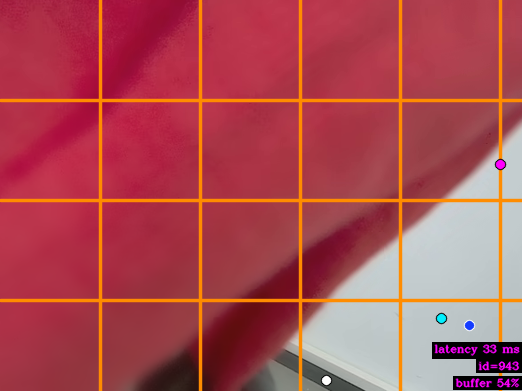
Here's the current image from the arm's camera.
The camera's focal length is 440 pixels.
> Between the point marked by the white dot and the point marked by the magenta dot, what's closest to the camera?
The point marked by the magenta dot
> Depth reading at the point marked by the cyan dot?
Approx. 615 mm
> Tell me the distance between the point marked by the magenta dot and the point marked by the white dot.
Approx. 455 mm
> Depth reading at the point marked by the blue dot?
Approx. 594 mm
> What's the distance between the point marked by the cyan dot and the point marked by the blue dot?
Approx. 36 mm
